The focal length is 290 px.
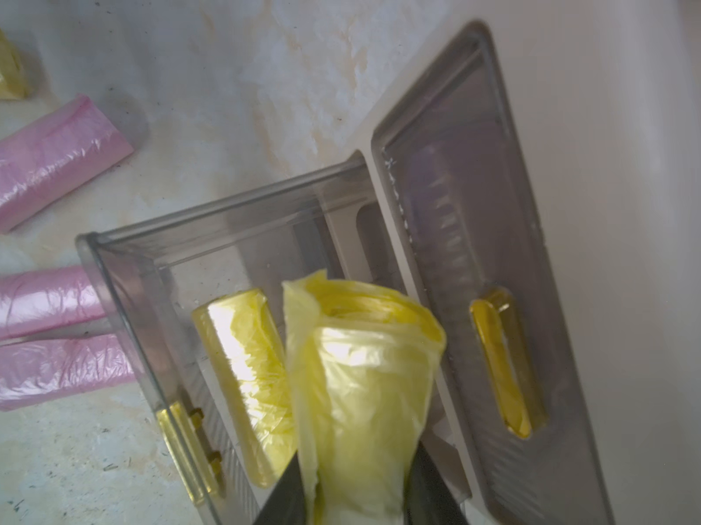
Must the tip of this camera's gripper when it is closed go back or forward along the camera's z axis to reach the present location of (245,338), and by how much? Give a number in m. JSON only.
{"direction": "forward", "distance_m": 0.063}

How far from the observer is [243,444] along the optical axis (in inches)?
6.21

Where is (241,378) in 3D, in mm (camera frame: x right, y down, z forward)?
(-57, 57, 156)

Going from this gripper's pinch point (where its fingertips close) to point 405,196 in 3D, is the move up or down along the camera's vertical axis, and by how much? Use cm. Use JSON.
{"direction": "up", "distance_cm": 8.2}

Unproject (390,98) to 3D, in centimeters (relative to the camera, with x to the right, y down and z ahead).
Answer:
(1.5, -5.7, 11.2)

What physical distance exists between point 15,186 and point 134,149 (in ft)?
0.236

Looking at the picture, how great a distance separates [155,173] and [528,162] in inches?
10.53

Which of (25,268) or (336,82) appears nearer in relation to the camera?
(25,268)

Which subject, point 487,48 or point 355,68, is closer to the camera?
point 487,48

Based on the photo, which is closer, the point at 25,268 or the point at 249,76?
the point at 25,268

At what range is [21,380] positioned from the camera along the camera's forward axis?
0.187m

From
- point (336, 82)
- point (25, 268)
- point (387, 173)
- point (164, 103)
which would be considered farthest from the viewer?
point (336, 82)

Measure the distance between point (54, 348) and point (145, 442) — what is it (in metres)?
0.091

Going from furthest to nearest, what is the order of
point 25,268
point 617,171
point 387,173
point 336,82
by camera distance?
point 336,82 → point 25,268 → point 387,173 → point 617,171

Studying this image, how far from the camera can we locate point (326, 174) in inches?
5.73

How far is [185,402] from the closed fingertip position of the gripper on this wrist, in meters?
0.093

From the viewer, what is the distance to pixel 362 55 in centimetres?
32.5

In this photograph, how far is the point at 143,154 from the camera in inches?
9.61

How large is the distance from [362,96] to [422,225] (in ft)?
0.808

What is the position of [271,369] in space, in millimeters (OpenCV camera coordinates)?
(-42, 54, 158)

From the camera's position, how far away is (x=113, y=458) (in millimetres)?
221

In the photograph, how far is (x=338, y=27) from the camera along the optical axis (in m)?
0.317

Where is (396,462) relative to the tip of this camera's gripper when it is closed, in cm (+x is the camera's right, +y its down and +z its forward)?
(0.6, -1.0, -2.5)

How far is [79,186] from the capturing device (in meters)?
0.226

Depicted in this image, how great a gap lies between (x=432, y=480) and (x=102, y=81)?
1.055 ft

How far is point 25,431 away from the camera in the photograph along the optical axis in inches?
8.10

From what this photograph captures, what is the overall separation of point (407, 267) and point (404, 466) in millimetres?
82
